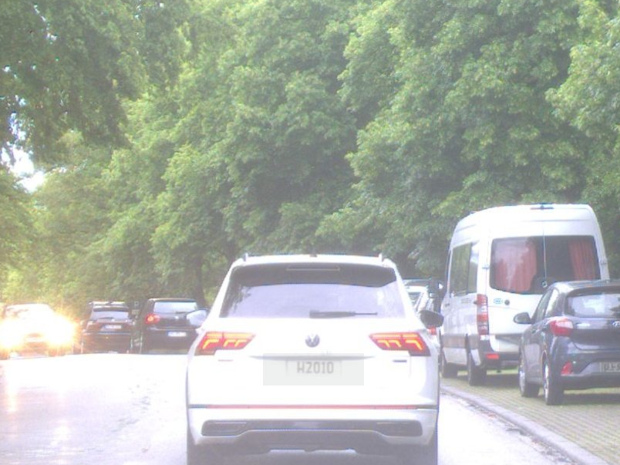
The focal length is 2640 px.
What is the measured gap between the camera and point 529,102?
59.7 meters

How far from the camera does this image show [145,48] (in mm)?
41690

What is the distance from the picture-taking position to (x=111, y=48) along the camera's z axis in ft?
137

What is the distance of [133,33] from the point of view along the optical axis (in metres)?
41.4

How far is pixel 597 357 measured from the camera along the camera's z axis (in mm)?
31055

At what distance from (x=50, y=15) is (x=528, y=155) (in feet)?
67.4

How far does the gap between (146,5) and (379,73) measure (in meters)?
29.3

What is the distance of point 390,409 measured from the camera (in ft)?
58.4

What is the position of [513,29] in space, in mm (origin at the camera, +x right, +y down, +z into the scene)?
(4771, -4732, 62125)

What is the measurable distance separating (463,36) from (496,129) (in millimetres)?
2442

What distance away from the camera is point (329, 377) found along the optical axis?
17.8 m

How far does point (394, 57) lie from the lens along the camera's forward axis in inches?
2751

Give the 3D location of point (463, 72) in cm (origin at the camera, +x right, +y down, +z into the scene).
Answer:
(357, -371, 6158)

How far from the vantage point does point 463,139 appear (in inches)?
2412

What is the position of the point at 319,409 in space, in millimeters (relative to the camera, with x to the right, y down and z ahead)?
(64, 1180, 17777)
